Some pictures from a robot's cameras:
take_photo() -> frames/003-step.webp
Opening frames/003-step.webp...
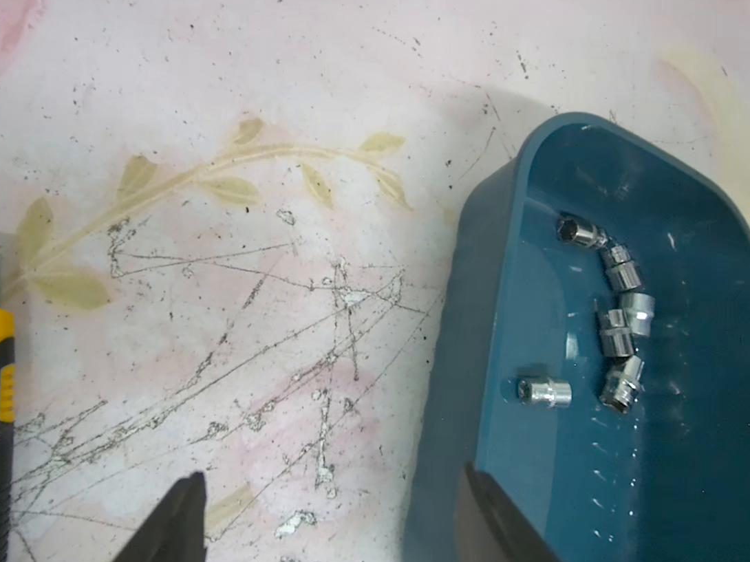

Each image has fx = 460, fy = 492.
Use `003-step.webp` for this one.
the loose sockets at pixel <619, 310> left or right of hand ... Right.
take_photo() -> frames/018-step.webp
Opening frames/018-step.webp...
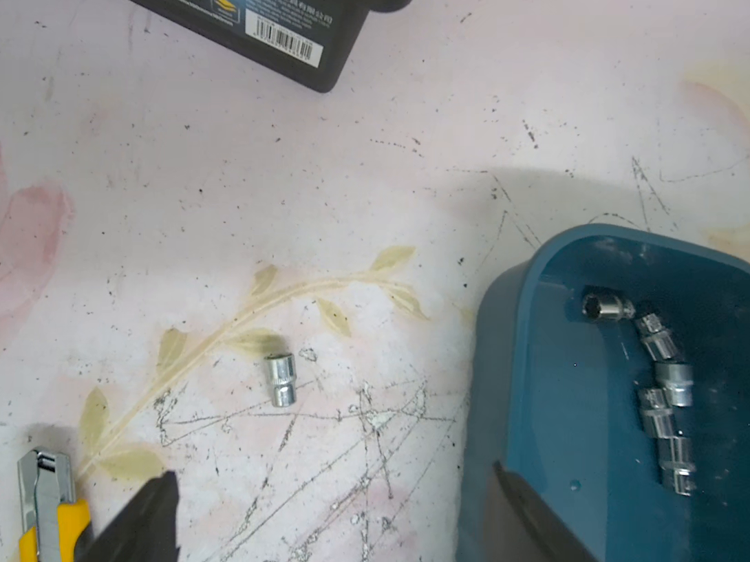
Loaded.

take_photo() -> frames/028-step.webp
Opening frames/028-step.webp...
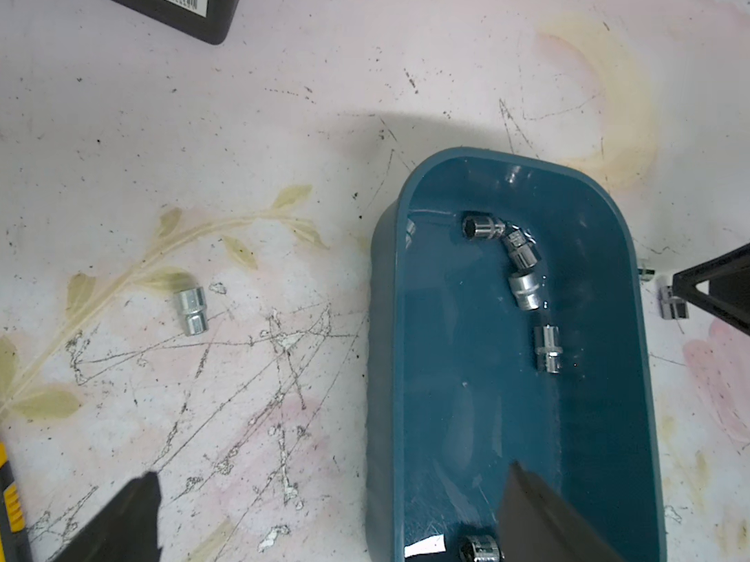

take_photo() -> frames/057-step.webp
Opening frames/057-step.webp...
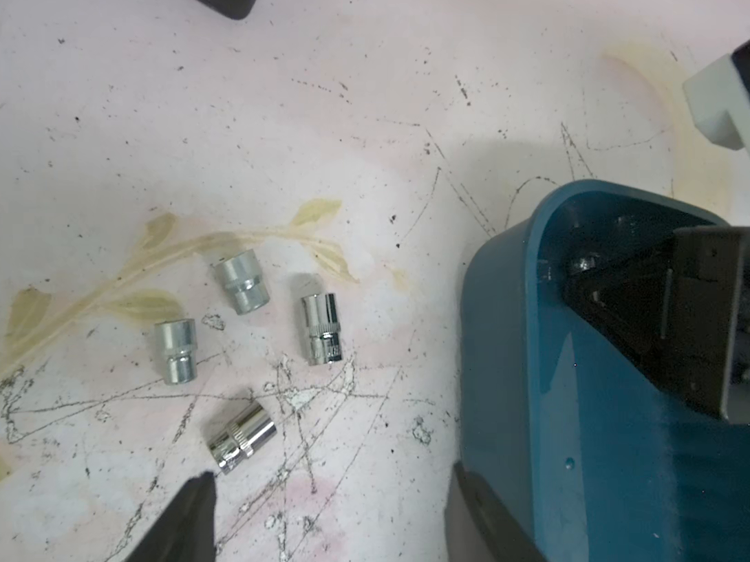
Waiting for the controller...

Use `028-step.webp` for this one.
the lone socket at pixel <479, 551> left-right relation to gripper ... Right.
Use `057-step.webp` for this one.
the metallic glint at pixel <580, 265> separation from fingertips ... 21.9 cm.
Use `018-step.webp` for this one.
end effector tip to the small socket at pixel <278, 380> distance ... 14.0 cm.
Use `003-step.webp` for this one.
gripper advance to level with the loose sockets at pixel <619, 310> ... 16.7 cm.
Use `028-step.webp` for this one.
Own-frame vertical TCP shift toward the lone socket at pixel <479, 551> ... Down.
